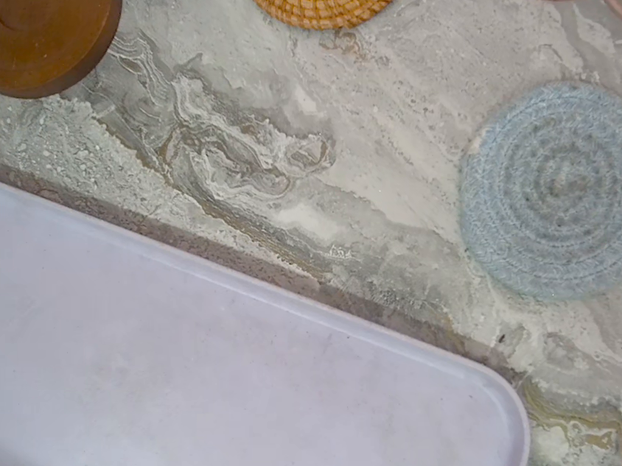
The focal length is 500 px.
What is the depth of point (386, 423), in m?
0.26
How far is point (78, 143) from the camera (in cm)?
29.1
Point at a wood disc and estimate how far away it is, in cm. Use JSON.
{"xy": [31, 14], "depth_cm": 29.2}
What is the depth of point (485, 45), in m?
0.28
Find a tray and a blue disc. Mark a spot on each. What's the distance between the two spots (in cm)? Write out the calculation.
Tray: pixel (70, 403), depth: about 27.5 cm
Blue disc: pixel (567, 164), depth: about 26.1 cm
Gap in the image plane: about 29.3 cm
Depth gap = 27.5 - 26.1 = 1.4 cm
Distance = sqrt(gap in the image plane^2 + depth gap^2) = sqrt(29.3^2 + 1.4^2) = 29.3 cm
